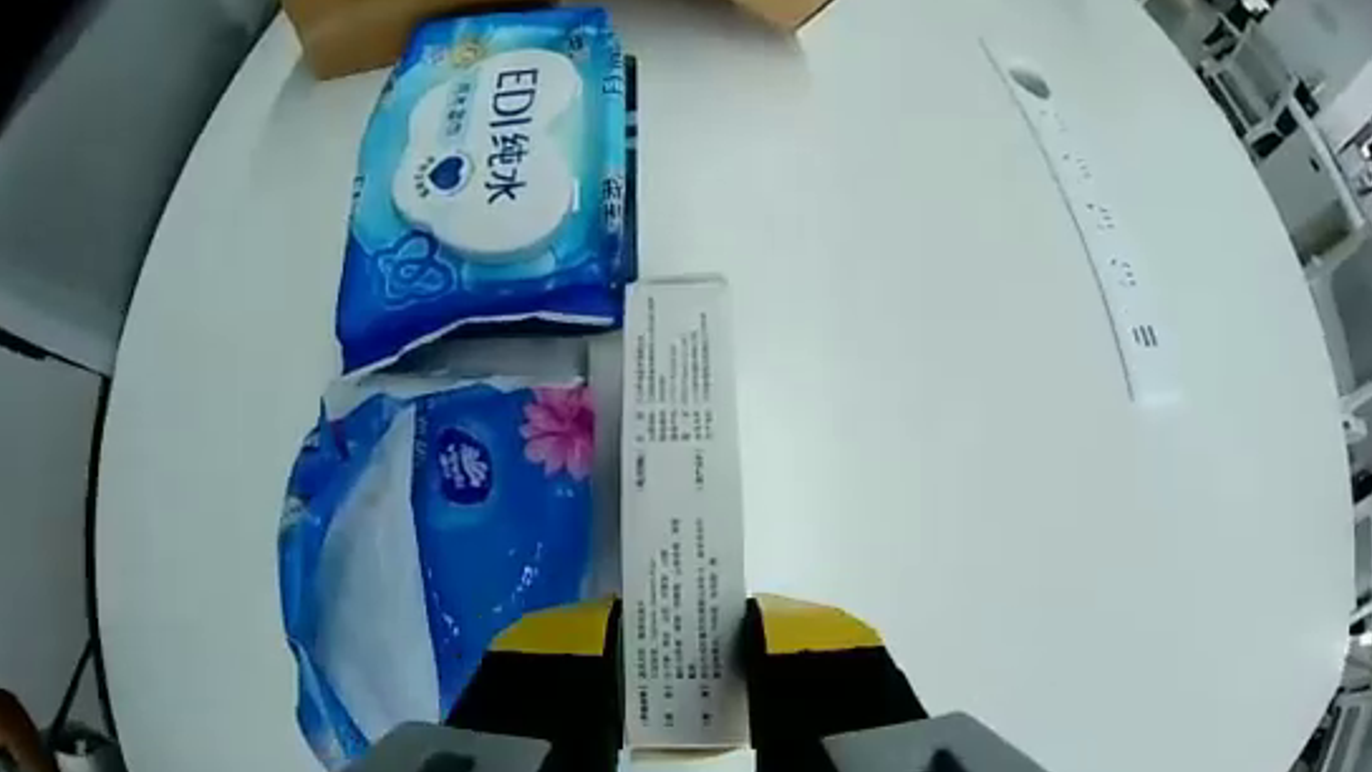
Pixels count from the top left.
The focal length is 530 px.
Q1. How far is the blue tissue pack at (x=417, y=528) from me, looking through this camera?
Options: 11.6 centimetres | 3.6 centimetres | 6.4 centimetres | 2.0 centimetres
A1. 11.6 centimetres

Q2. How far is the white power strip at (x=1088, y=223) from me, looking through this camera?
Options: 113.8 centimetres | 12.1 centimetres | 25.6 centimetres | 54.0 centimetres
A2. 25.6 centimetres

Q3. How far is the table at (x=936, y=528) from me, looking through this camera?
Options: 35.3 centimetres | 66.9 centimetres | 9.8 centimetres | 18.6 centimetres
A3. 18.6 centimetres

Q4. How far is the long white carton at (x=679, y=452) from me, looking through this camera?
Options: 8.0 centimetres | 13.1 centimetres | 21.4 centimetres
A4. 13.1 centimetres

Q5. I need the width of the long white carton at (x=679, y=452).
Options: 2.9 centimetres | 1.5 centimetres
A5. 2.9 centimetres

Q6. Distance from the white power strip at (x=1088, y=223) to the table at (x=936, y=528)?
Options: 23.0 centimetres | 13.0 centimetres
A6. 23.0 centimetres

